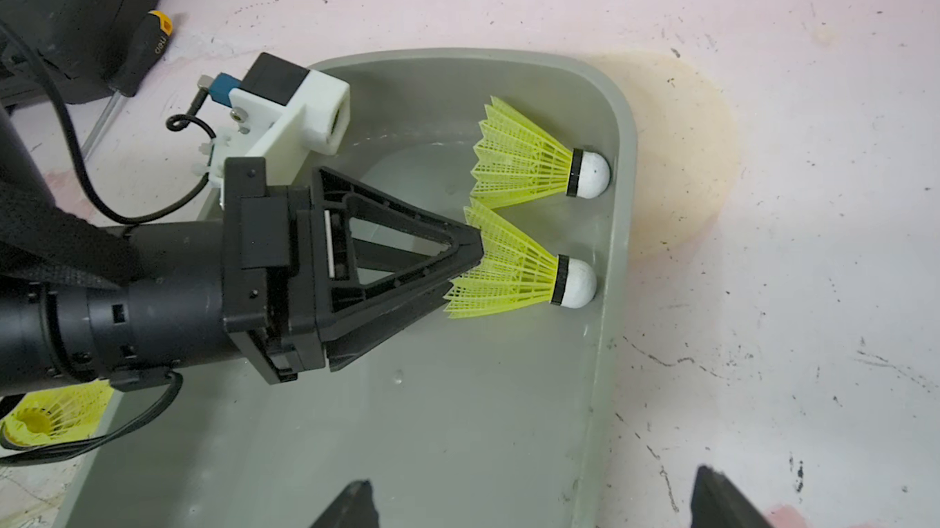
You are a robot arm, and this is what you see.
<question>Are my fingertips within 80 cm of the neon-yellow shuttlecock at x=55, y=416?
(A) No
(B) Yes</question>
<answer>B</answer>
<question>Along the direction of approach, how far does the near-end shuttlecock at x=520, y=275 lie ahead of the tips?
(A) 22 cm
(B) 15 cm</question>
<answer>B</answer>
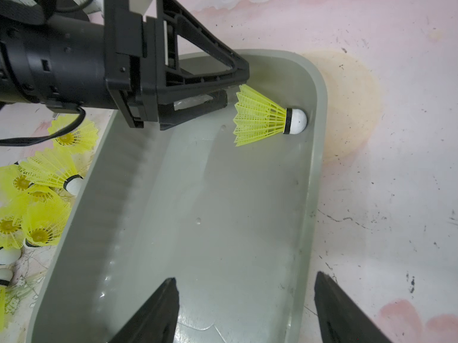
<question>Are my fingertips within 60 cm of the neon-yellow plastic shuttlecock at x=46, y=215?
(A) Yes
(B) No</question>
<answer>A</answer>
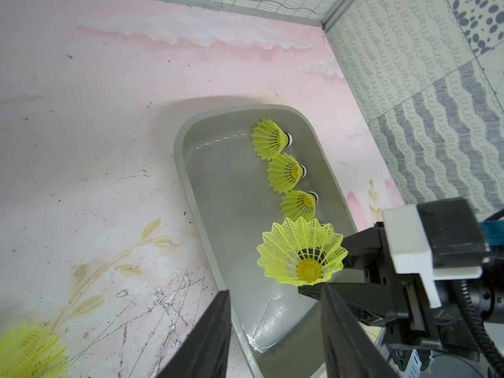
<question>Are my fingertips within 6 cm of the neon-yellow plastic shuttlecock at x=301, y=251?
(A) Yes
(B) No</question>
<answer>B</answer>
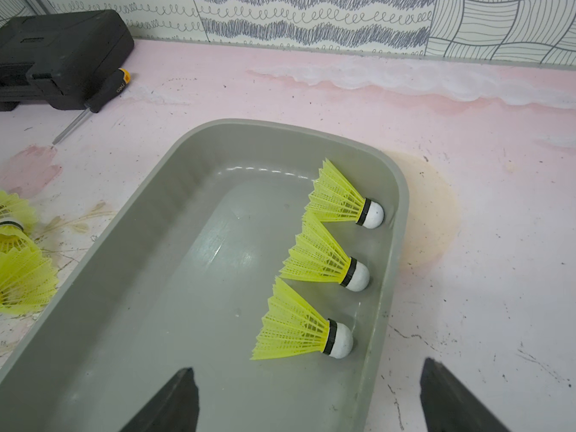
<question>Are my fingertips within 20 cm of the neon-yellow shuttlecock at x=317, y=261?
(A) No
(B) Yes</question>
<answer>B</answer>
